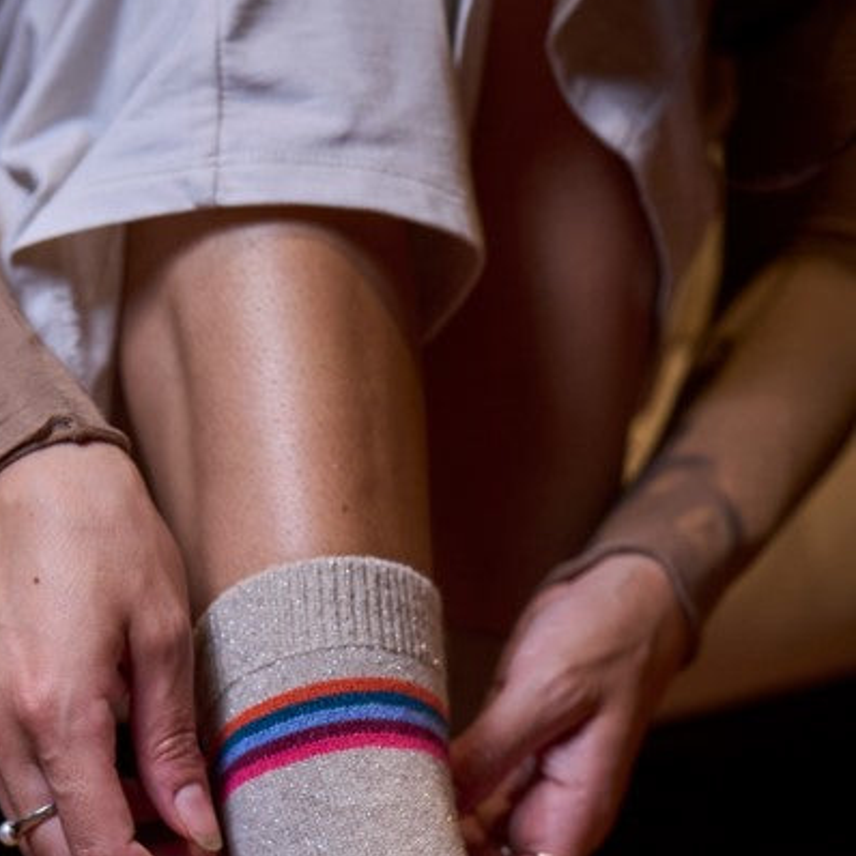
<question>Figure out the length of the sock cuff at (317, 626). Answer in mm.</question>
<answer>79 millimetres</answer>
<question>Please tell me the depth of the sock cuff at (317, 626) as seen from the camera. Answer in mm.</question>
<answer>891 millimetres</answer>
